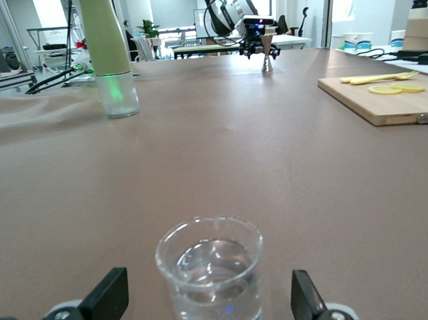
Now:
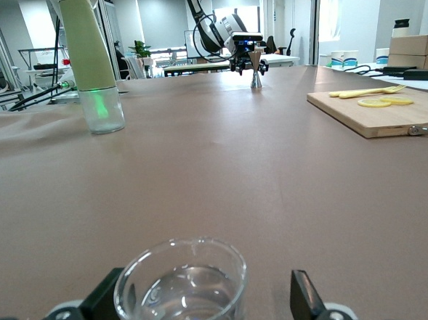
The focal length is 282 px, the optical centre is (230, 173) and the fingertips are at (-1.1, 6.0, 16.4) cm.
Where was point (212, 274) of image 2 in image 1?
[234, 247]
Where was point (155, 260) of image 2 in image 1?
[185, 233]
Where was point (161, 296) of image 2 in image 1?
[190, 263]
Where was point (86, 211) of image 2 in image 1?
[108, 193]
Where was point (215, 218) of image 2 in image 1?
[229, 199]
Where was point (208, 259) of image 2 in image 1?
[230, 234]
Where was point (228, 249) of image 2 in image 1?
[246, 225]
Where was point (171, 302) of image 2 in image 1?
[197, 269]
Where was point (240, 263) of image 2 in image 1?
[256, 237]
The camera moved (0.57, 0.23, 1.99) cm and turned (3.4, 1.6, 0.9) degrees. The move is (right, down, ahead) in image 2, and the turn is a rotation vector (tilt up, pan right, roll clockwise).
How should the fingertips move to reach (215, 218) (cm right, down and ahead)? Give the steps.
Match in image 1: (229, 199)
Lens distortion: small
Corrected for the turn = (229, 199) rotated by (-3.4, -1.6, -0.9) degrees = (222, 216)
Parallax in x = 222 − 215 = 7 px, too small to triangulate
Depth by eye ≈ 24.8 cm
Right of the camera = (x − centre x) × depth / focal length = (215 − 230) × 24.8 / 282 = -1.3 cm
Down from the camera = (y − centre y) × depth / focal length = (218 − 173) × 24.8 / 282 = 4.0 cm
Offset = (right, down, depth) − fingertips = (-1.3, 4.0, 24.8) − (-1.1, 6.0, 16.4) = (-0.2, -2.0, 8.4) cm
Is that point where the fingertips would close? no
